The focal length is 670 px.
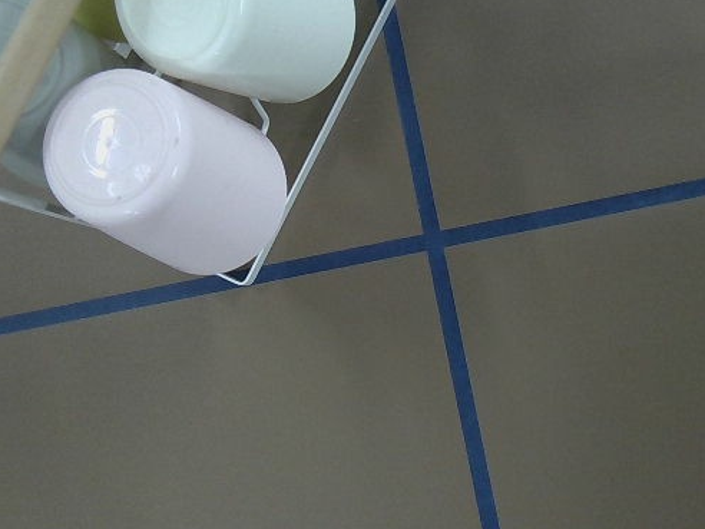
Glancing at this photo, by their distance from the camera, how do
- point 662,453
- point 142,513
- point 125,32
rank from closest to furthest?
point 125,32 → point 662,453 → point 142,513

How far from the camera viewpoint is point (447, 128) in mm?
391

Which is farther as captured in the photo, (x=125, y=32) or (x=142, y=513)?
(x=142, y=513)

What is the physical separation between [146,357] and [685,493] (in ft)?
1.048

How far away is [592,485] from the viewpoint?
371mm

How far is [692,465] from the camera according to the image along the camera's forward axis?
366mm

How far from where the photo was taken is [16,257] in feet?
1.349

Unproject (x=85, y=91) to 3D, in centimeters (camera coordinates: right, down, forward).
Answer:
(-9.5, -6.2, 24.5)

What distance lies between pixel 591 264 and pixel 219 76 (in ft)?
0.766

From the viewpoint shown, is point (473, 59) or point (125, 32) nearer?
point (125, 32)

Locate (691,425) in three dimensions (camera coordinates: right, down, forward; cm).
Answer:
(19.2, 9.1, 36.7)

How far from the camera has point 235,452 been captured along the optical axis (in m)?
0.392

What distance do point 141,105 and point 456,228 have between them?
0.665ft

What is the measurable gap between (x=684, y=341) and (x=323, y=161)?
0.764ft

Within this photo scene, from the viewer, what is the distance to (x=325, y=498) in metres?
0.385

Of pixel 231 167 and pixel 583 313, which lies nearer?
pixel 231 167

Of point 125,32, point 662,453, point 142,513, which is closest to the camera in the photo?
point 125,32

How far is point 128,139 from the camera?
0.239 m

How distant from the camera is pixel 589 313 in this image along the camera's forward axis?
0.376m

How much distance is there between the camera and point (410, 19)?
39.7 cm

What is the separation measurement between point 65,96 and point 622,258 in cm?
29.5

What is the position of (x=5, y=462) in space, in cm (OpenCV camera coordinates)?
(-20.6, 11.7, 40.4)

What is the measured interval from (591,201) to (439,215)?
88 mm
